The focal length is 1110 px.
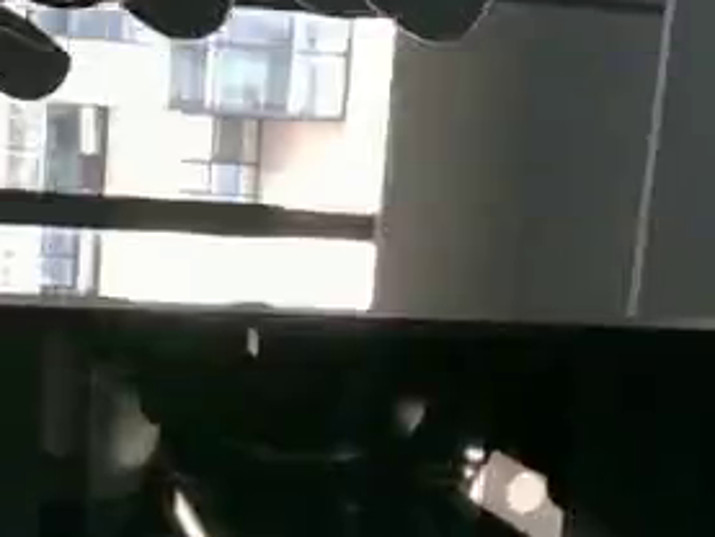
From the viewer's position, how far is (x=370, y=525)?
45.7 cm

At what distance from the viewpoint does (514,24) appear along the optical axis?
223.8cm

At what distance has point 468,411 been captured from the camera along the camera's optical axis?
46.6cm

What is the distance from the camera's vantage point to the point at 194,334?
1.397 ft

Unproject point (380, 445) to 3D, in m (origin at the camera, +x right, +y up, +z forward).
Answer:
(0.007, -0.072, 0.455)

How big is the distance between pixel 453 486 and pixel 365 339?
2.92 inches

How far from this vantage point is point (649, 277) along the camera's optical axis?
7.602 ft

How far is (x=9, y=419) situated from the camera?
40.7cm

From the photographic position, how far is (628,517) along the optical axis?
1.622 ft

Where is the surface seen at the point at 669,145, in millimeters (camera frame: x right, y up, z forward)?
(599, 239, 2302)

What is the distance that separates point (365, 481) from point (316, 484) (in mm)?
21

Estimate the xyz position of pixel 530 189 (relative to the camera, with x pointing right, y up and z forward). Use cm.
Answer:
(32.8, 15.4, 227.2)

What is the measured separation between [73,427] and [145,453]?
3.0cm

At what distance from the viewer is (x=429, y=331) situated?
459 millimetres

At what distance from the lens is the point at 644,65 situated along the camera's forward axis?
7.501ft
